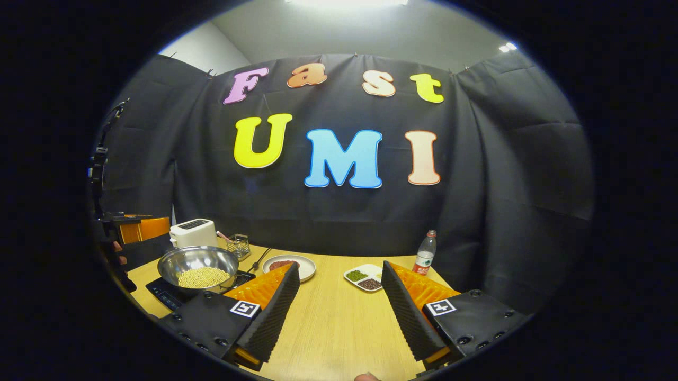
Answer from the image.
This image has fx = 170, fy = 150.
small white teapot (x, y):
not in this picture
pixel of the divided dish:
x=363, y=279
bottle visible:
yes
